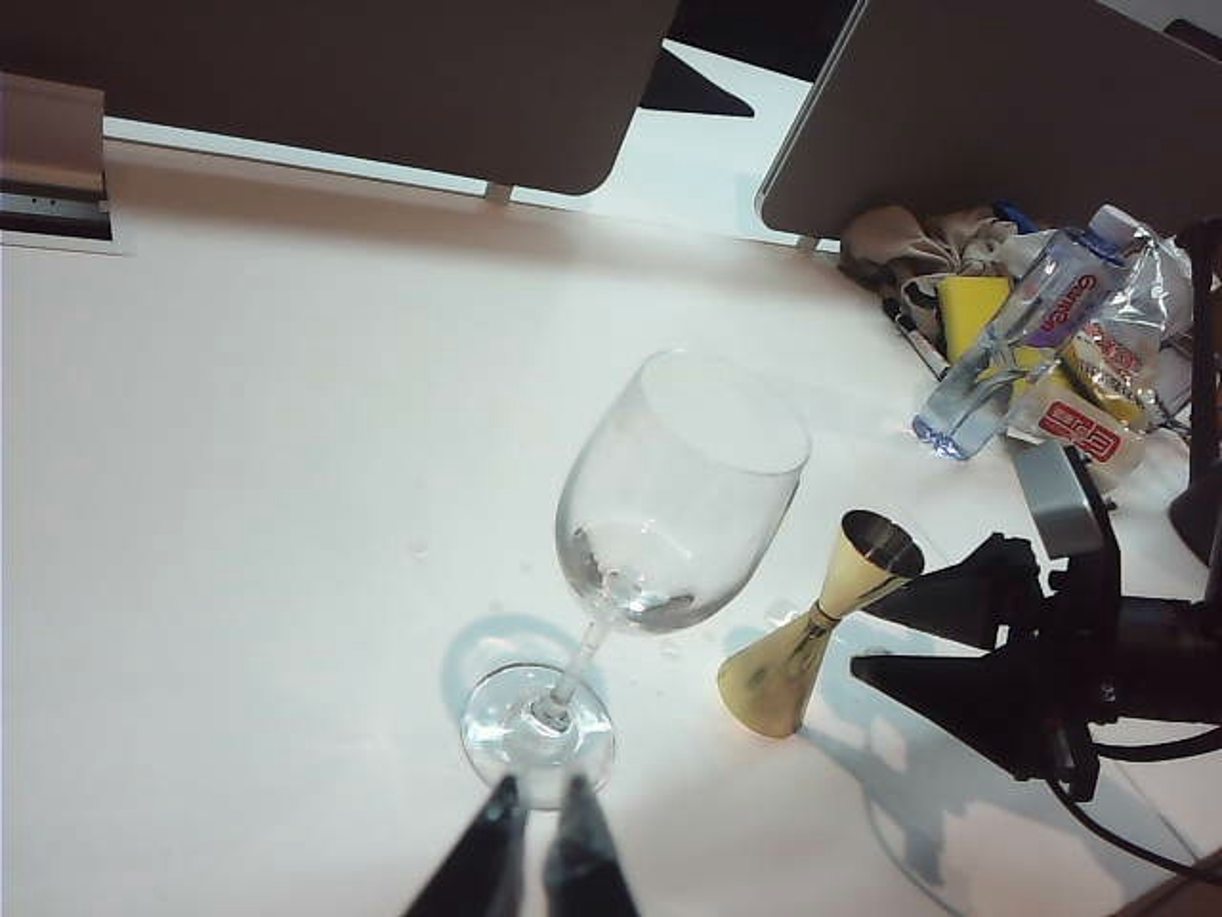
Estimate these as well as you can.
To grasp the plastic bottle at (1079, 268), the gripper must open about 0.06 m.
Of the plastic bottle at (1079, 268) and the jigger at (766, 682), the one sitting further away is the plastic bottle.
